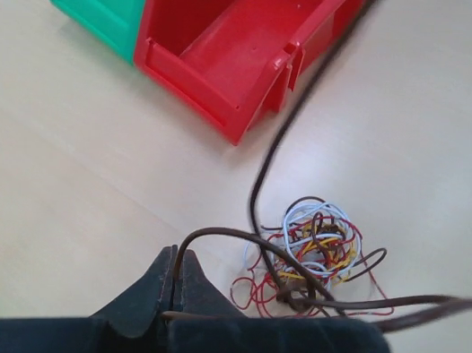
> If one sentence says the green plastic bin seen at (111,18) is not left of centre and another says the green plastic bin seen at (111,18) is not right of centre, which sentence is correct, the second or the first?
the second
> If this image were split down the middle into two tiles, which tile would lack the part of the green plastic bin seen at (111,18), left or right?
right
